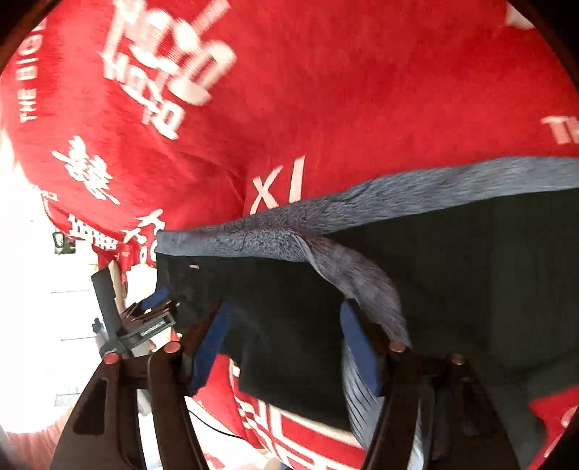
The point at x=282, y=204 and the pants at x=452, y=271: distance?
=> 18.9cm
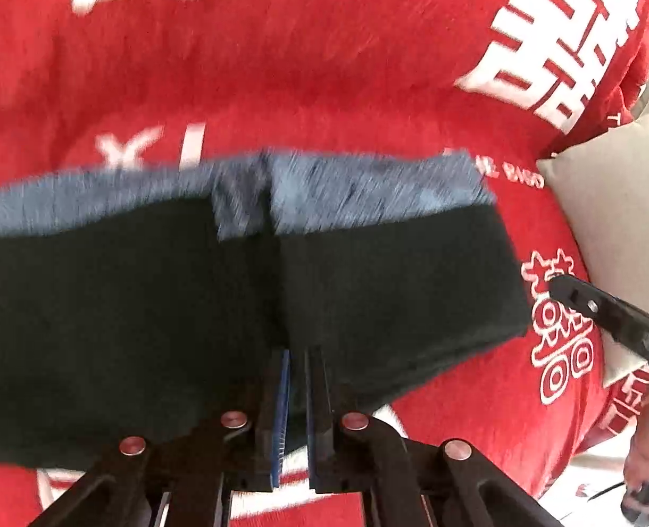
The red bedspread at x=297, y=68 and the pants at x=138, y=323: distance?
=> 22.6cm
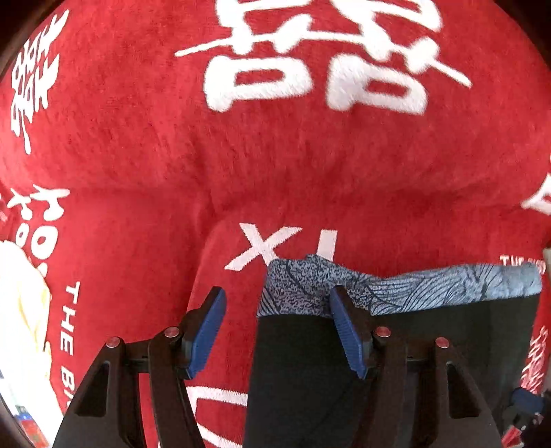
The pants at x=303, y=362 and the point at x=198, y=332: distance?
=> 7.2cm
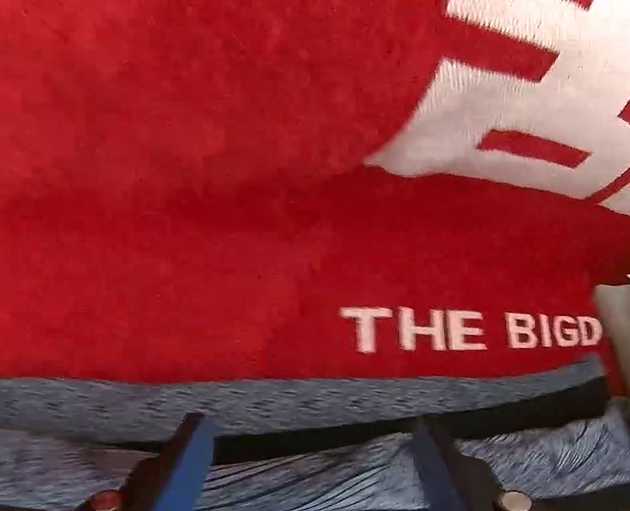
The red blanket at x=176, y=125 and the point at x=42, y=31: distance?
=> 5.4cm
